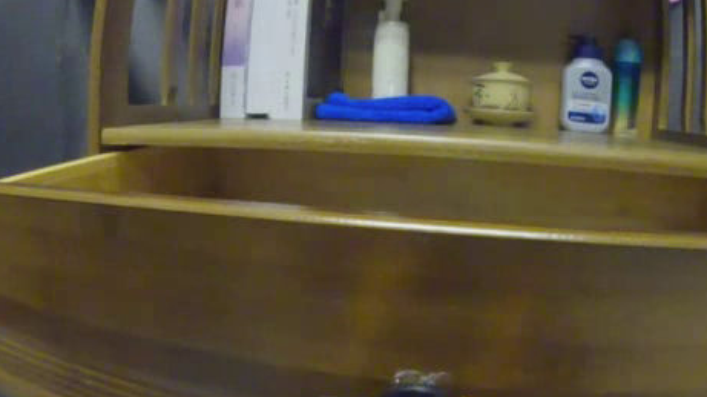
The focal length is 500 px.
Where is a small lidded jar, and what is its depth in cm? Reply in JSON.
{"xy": [499, 94], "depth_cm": 54.3}
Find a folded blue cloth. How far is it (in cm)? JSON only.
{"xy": [385, 108], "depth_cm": 49.6}
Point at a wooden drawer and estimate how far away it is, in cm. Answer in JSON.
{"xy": [462, 313], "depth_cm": 13.3}
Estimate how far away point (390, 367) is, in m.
0.14
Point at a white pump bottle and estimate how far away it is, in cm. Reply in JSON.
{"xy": [390, 48], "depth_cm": 57.3}
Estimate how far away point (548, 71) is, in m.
0.60
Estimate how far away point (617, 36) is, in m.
0.58
